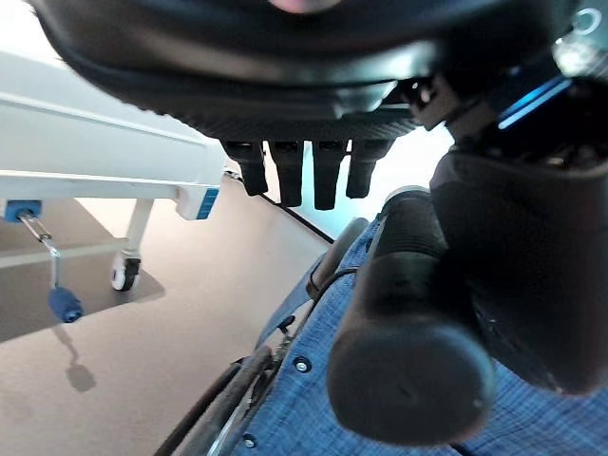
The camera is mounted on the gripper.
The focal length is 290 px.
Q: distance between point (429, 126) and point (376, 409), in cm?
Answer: 5.0cm
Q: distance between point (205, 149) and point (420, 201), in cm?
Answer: 61.2cm
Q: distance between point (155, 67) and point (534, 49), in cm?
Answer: 6.5cm
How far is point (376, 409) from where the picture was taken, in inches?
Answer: 1.8in
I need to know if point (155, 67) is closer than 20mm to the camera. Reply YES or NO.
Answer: NO
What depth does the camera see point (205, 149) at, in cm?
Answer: 62.5cm
